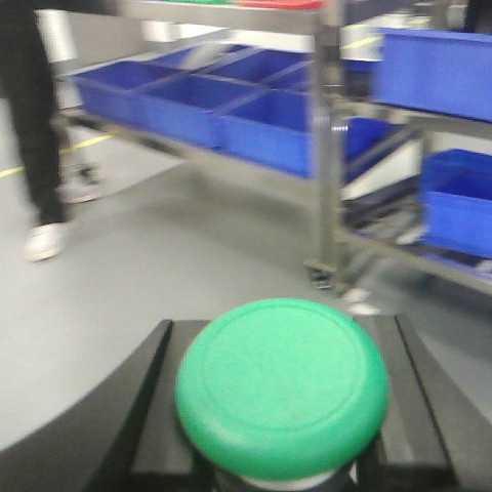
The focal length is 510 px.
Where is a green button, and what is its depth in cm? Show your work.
Position in the image: (282, 383)
Edge pixels: (176, 389), (386, 389)
Size in pixels = 386 - 176 = 210 px
Real size ~ 3.7 cm
Depth = focal length * real size / size in pixels = 510 * 3.7 / 210 = 9.0 cm
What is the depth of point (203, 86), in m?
2.106
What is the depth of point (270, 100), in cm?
188.7
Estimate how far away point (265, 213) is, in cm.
215.8
